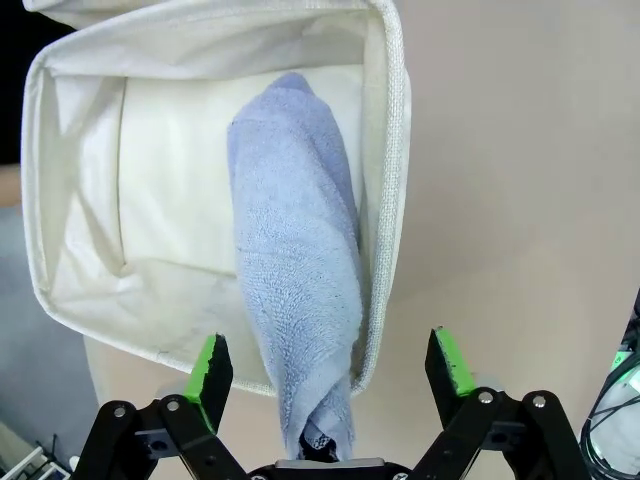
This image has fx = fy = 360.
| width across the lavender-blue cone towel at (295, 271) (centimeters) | 5.9 |
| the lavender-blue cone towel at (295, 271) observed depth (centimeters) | 16.1 |
